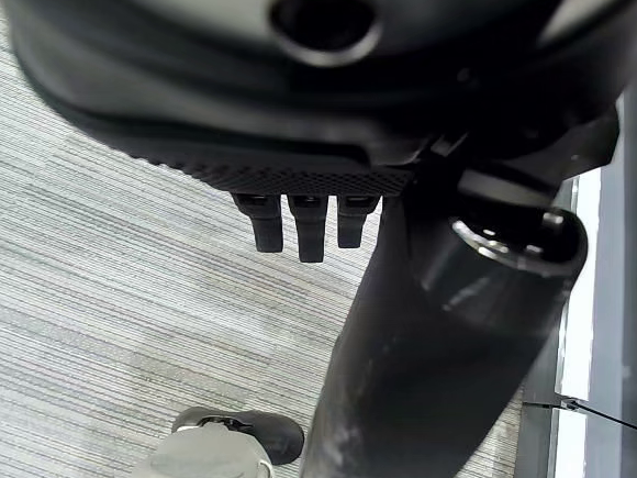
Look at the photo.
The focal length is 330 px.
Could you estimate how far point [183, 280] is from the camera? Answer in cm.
56 cm
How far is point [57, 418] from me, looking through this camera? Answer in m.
0.47 m
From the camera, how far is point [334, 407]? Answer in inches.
4 in
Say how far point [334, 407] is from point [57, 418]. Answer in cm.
55 cm
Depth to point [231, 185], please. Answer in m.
0.09 m
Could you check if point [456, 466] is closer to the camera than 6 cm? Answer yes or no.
No
